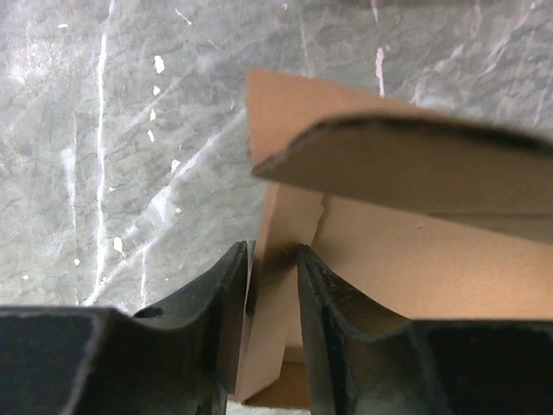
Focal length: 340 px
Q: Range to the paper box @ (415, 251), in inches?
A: Estimated at 6.8 inches.
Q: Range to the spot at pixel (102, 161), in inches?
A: Estimated at 5.8 inches.
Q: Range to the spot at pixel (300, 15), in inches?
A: Estimated at 5.9 inches.
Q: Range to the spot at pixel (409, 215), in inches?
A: Estimated at 6.6 inches.
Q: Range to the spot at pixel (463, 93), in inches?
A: Estimated at 6.7 inches.
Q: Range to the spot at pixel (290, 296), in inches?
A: Estimated at 6.2 inches.
